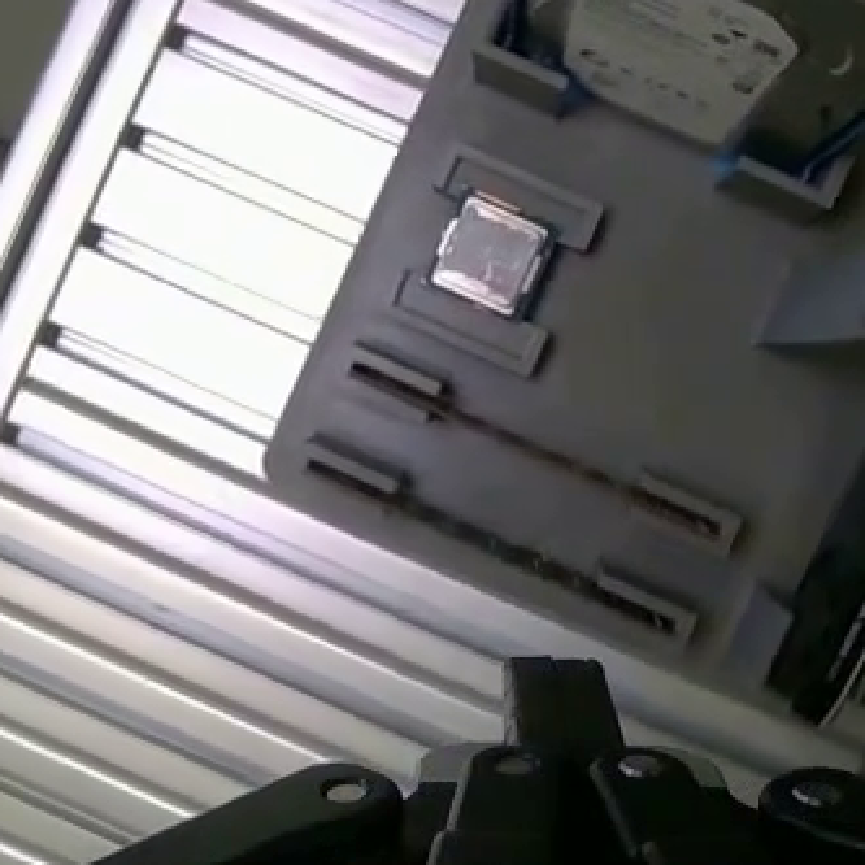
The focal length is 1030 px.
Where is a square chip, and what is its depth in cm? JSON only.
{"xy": [489, 261], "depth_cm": 35.1}
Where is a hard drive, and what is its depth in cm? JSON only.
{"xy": [749, 11], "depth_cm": 24.5}
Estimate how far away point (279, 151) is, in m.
0.371
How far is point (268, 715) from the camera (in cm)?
37.4
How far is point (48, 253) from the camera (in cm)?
37.3
